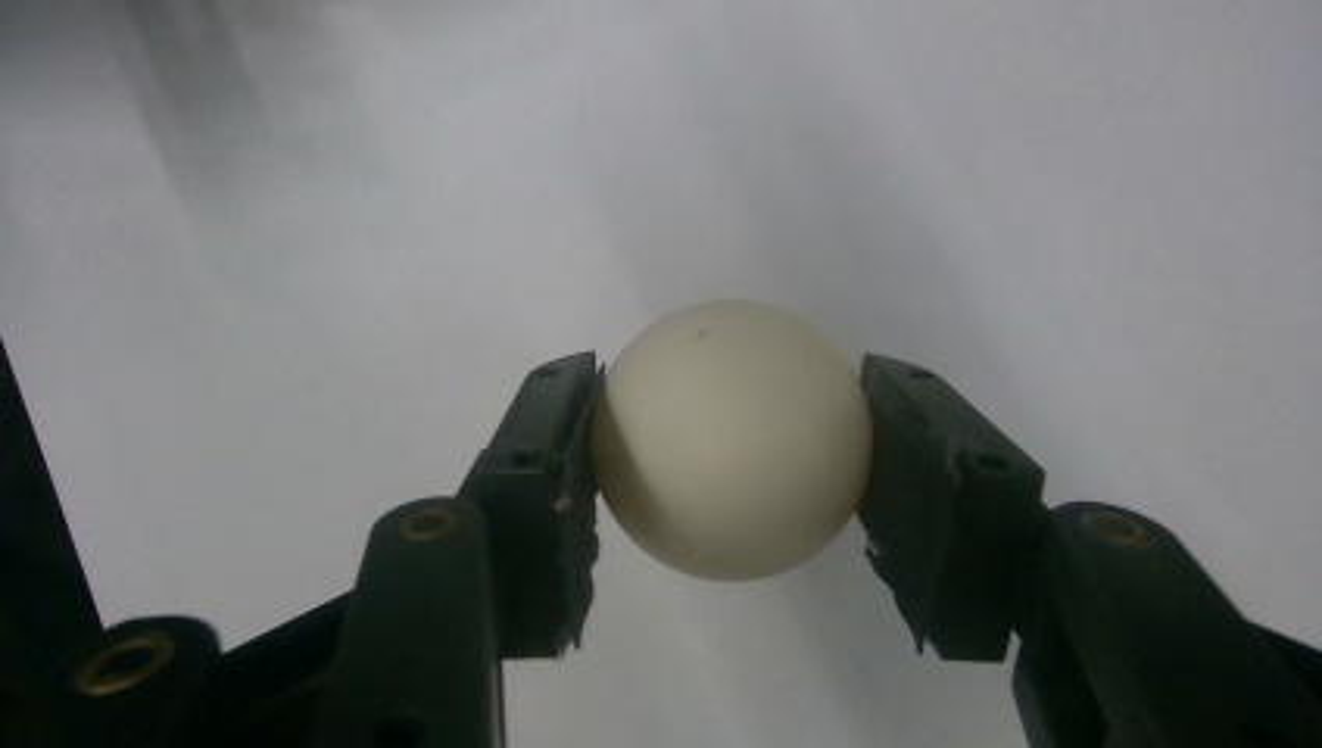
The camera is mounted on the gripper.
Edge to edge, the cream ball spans 3.2cm.
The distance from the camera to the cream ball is 7.3cm.
